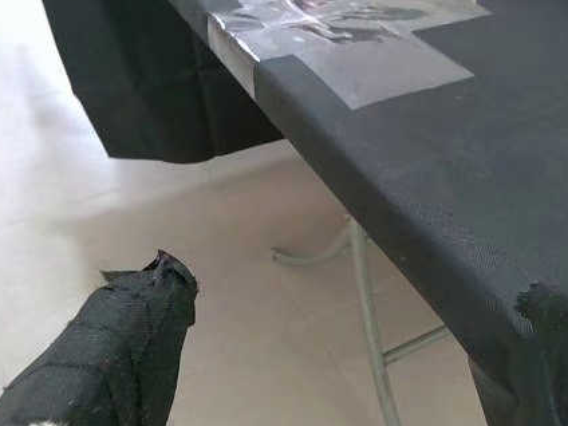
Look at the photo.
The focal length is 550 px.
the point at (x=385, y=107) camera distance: 25 centimetres
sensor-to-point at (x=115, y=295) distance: 8 centimetres
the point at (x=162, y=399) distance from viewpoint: 8 centimetres
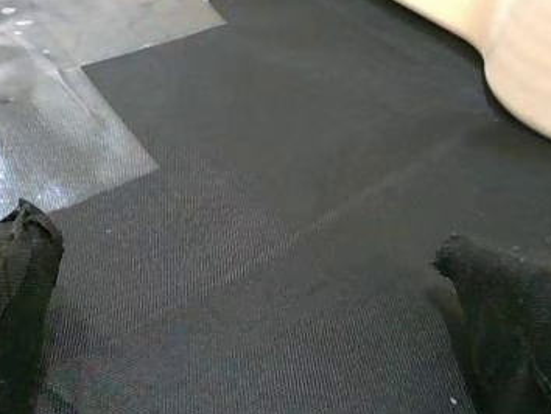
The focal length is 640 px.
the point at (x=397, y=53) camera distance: 20 centimetres
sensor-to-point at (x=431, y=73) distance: 20 centimetres
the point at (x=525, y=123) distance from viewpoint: 18 centimetres
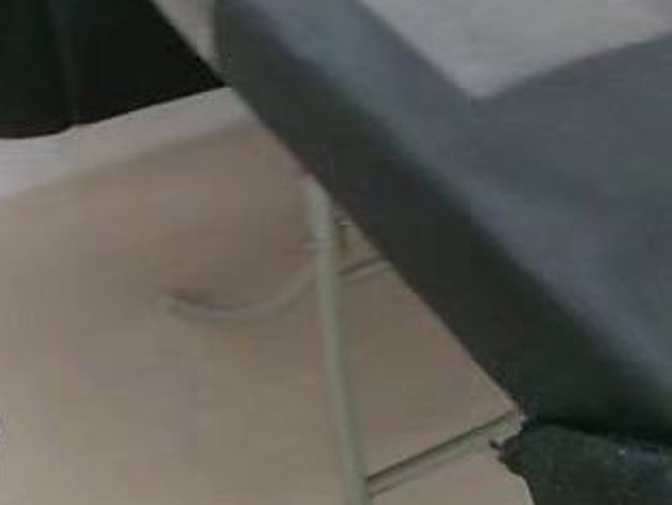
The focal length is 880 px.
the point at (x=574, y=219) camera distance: 13 centimetres
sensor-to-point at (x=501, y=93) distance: 16 centimetres
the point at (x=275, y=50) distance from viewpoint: 19 centimetres
